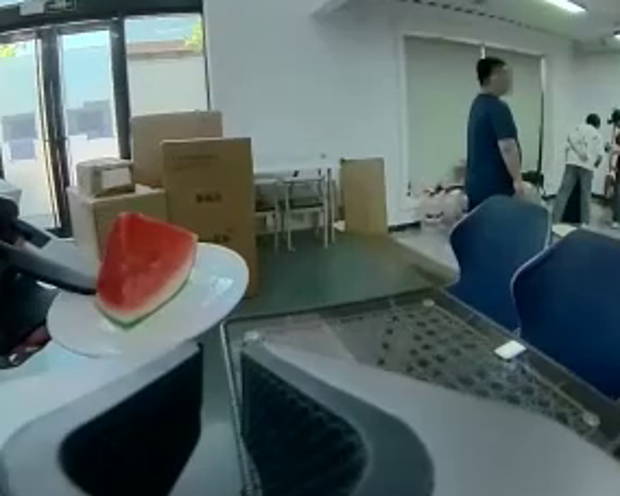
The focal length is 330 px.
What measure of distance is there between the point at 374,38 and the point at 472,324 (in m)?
3.993

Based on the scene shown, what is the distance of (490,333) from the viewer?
2.570 ft

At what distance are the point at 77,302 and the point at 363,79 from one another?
4.235 metres

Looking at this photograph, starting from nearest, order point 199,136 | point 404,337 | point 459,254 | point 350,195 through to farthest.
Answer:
point 404,337
point 459,254
point 199,136
point 350,195

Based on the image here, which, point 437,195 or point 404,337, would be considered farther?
point 437,195

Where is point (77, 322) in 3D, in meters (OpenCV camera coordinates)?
(-0.162, 0.060, 0.199)

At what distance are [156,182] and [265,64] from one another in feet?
6.554

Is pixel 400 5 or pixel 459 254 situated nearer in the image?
pixel 459 254

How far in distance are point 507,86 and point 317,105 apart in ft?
6.798

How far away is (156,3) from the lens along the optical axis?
9.090 feet

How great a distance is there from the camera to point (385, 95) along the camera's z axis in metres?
3.962

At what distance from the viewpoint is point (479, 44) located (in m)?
4.347

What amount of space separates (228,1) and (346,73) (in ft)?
5.359

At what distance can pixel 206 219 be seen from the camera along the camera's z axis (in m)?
2.058

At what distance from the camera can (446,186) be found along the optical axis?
474.2 centimetres

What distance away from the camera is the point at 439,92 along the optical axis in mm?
4282

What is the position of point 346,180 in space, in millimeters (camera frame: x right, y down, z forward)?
(451, -808, 4006)

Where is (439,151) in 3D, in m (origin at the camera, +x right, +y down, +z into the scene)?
(1.865, -1.287, 4.542)

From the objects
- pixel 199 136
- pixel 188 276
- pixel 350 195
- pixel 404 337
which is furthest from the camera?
pixel 350 195

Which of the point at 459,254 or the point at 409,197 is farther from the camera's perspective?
the point at 409,197

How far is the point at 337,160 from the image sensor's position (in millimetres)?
3969

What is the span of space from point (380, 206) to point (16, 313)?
13.520 ft

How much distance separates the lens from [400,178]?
14.347 feet
